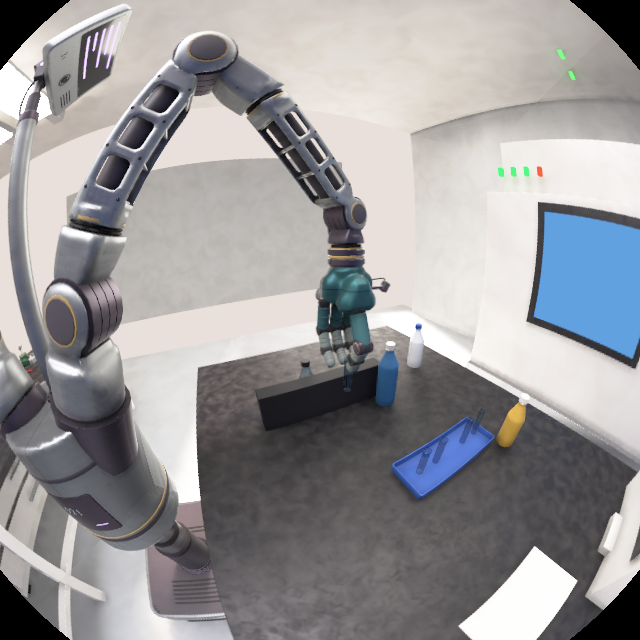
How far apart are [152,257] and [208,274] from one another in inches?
54.94

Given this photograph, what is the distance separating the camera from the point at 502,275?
4.371 ft

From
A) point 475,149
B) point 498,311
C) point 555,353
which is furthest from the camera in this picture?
point 475,149

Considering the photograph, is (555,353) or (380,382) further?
(555,353)

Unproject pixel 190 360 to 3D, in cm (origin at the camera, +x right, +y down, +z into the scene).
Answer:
(-171.4, 53.6, 289.9)

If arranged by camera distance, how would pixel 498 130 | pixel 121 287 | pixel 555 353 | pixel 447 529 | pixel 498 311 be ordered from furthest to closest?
pixel 121 287 > pixel 498 130 > pixel 498 311 > pixel 555 353 > pixel 447 529

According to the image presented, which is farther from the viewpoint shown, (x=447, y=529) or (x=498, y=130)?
(x=498, y=130)

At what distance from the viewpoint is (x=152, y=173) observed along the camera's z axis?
376.8 centimetres

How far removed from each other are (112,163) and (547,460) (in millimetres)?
1297

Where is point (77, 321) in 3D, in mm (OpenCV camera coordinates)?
(-349, 2, 228)

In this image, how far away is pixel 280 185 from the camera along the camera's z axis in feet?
16.606

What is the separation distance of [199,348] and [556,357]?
3925 millimetres

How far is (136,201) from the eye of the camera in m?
3.822

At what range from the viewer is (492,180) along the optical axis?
2197 mm

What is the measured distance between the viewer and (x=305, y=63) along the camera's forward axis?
4.624 feet

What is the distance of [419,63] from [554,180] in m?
1.718

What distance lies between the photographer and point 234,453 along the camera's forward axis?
68.5cm

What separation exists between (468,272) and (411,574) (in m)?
3.493

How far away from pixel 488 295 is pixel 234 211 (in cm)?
511.7

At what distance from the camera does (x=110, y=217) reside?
234mm

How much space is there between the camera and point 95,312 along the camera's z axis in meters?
0.253

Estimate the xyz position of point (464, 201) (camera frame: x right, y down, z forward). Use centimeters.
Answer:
(200.5, -164.4, 270.6)

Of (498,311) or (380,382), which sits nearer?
(380,382)
